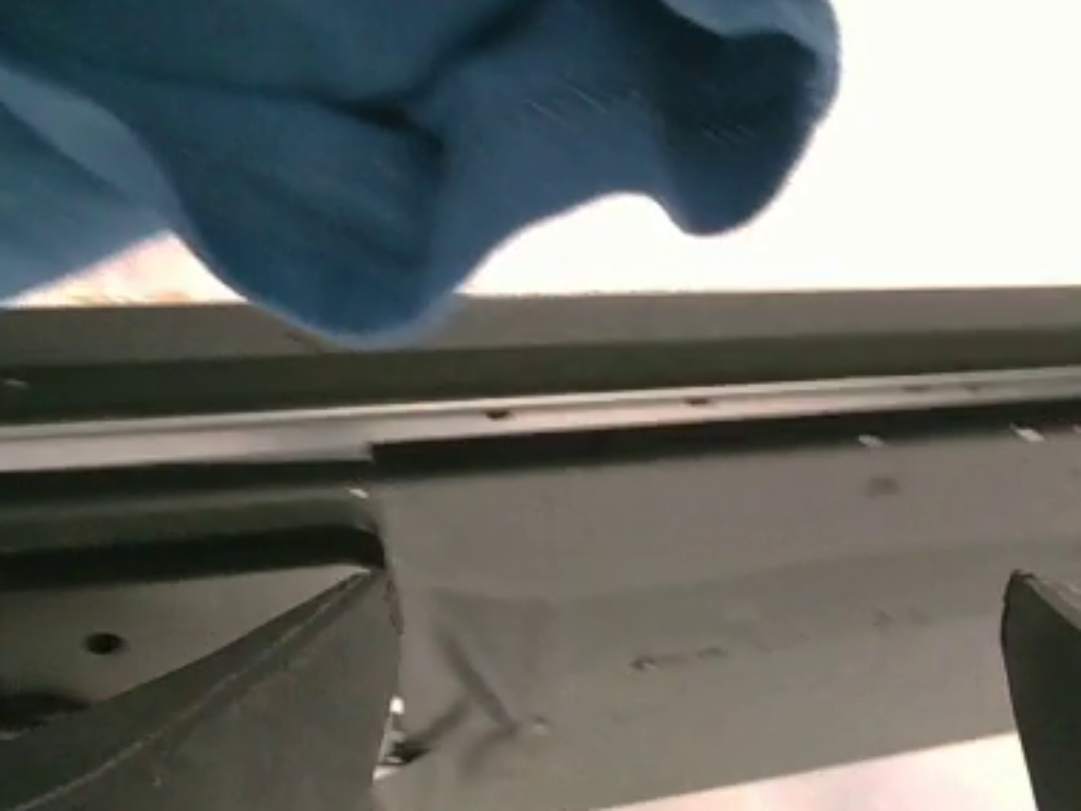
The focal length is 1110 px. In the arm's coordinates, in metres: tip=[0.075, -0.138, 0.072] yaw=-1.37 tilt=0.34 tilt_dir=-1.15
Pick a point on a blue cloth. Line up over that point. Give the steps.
Blue cloth: pixel (334, 18)
Where the gripper would land: (567, 315)
Error right in the image ~ -0.027 m
Error up in the image ~ 0.060 m
Image right, in the arm's axes = (cos(yaw), sin(yaw)) = (cos(-1.37), sin(-1.37)) = (0.199, -0.980)
Image up, in the arm's axes = (-sin(yaw), cos(yaw)) = (0.980, 0.199)
Move = error right * image right + error up * image up = -0.027 * (0.199, -0.980) + 0.060 * (0.980, 0.199) = (0.053, 0.038) m
New position = tip + move = (0.075, -0.138) + (0.053, 0.038) = (0.128, -0.100) m
Length of the move = sqrt(0.053**2 + 0.038**2) = 0.065 m
Lined up before the move (within 0.02 m)? 0.065 >= 0.02, so no
